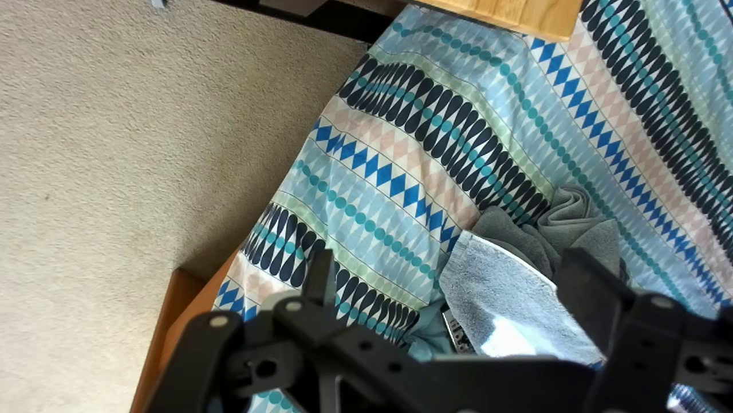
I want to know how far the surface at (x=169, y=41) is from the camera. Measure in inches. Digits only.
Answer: 39.2
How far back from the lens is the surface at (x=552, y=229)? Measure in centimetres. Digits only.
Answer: 68.9
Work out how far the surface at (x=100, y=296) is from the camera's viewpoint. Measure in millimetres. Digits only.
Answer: 1121
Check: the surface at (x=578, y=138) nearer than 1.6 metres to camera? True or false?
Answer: true
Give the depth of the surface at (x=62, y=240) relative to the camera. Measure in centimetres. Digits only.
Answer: 105.5
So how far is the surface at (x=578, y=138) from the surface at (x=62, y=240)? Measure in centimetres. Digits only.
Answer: 119.3
